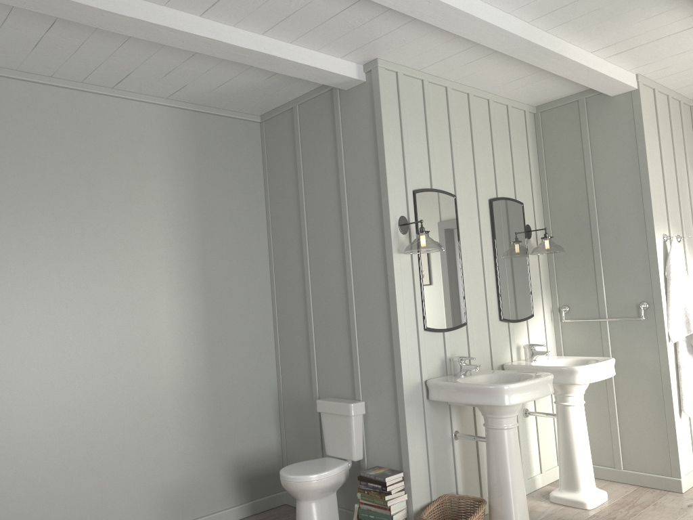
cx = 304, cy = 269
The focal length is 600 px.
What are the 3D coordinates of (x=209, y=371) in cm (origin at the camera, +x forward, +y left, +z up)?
(392, 62, -67)

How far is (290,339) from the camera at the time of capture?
13.6ft

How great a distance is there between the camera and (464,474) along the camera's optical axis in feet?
12.0

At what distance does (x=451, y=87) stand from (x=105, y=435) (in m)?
3.05

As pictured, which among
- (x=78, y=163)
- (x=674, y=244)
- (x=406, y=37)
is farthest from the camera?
(x=674, y=244)

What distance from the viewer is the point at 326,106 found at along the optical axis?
3.84m

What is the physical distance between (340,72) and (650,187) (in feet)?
7.41

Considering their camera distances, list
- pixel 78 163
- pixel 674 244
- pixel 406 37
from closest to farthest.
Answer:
1. pixel 406 37
2. pixel 78 163
3. pixel 674 244

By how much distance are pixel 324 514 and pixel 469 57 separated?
2.81 m

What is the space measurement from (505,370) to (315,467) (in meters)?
1.29

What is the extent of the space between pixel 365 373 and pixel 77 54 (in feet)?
7.86

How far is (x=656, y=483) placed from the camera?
399 cm

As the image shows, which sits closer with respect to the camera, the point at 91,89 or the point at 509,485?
the point at 509,485

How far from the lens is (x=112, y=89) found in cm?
365

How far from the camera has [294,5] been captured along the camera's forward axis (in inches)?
110

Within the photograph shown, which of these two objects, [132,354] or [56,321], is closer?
[56,321]

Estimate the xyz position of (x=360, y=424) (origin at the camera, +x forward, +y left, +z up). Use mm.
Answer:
(3569, -332, -923)

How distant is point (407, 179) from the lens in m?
3.54

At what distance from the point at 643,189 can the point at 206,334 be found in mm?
3084

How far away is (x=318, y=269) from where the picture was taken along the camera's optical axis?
12.9 ft

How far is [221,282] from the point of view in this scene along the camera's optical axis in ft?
13.3

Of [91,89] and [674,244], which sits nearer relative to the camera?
[91,89]

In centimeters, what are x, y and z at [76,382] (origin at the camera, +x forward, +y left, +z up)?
(337, 128, -64)
